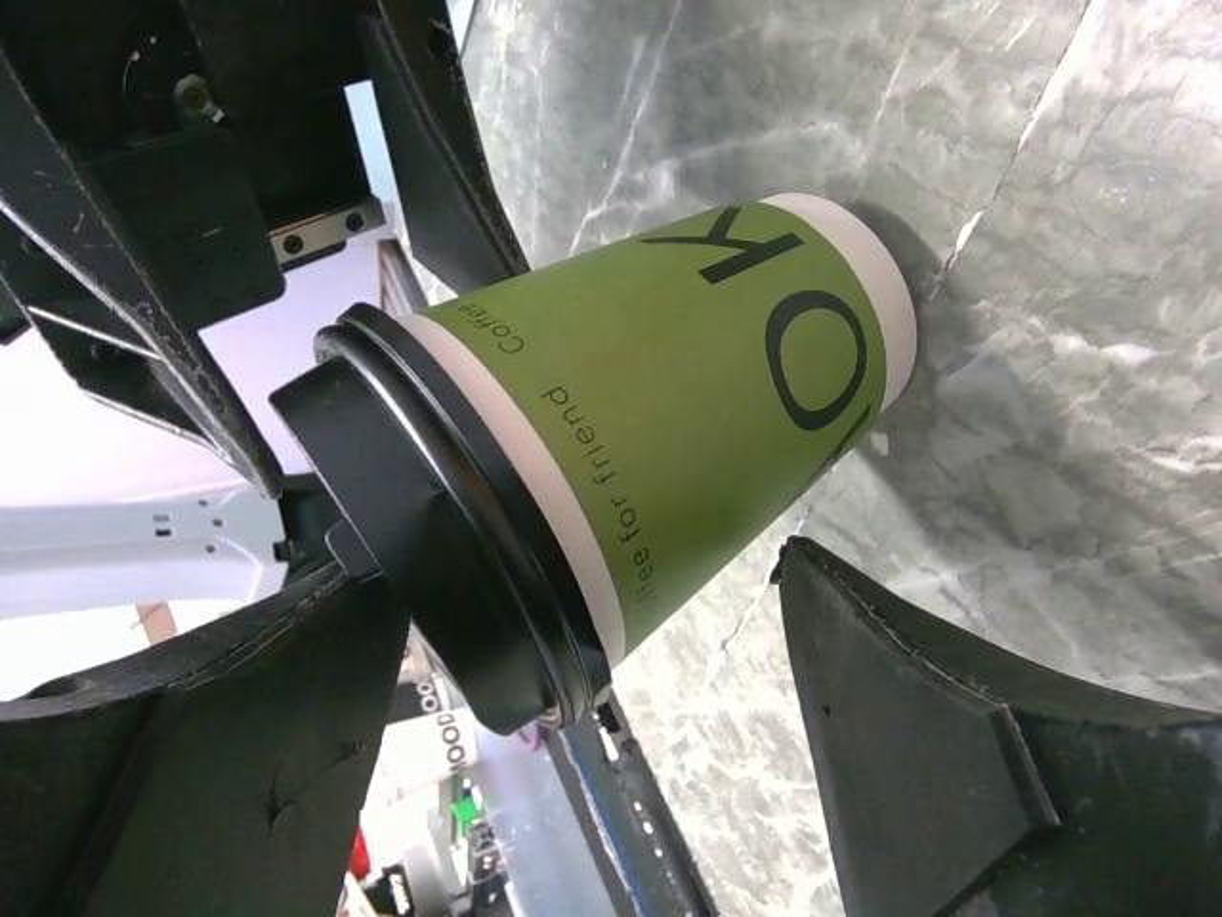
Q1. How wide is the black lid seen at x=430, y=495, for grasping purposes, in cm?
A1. Something like 2.3cm.

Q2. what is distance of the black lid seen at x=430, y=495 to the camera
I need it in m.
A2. Its depth is about 0.105m.

